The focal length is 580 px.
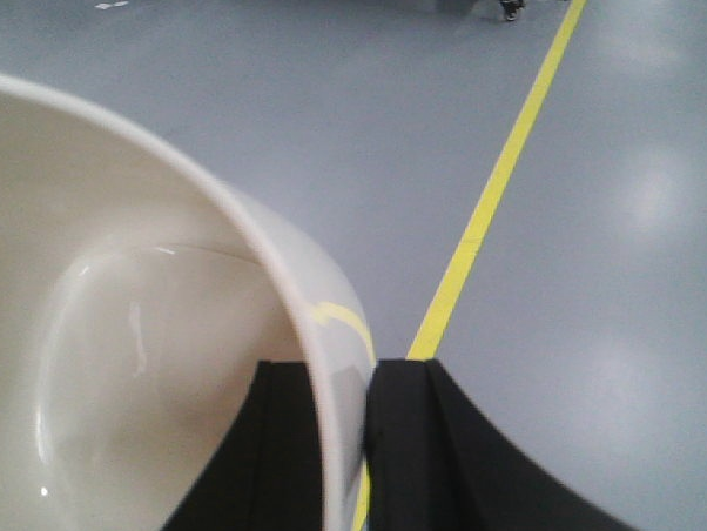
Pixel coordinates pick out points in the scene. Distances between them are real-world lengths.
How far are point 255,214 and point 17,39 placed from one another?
287.5cm

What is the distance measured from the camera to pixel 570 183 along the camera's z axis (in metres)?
1.695

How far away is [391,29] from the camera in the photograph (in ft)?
7.929

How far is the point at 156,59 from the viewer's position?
227.1 cm

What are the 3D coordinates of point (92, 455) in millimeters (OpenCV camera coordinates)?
(-73, 53, 164)

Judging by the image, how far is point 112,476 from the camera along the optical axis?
0.162 meters

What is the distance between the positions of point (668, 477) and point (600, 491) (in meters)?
0.139

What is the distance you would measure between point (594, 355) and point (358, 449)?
1309 millimetres

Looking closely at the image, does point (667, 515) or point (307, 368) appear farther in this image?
point (667, 515)

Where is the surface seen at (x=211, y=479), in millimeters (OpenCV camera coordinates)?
(-19, 29, 80)

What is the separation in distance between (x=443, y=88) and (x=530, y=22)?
0.673 metres

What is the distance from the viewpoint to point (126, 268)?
0.166m

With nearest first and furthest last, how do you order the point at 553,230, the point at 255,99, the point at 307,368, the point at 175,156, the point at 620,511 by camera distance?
the point at 307,368
the point at 175,156
the point at 620,511
the point at 553,230
the point at 255,99

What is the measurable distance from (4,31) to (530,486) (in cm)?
304.8

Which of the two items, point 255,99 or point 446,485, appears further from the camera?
point 255,99

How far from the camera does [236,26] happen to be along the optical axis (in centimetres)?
246.7

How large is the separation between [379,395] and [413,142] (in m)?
1.801

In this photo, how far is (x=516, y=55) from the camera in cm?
223.3

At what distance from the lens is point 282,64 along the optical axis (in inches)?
87.65

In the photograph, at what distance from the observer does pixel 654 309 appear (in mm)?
1373

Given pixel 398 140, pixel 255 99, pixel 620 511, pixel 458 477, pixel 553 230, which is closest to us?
pixel 458 477

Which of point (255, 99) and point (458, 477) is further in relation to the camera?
point (255, 99)

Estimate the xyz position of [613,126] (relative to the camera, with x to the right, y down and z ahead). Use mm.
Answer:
(846, -455, 1891)
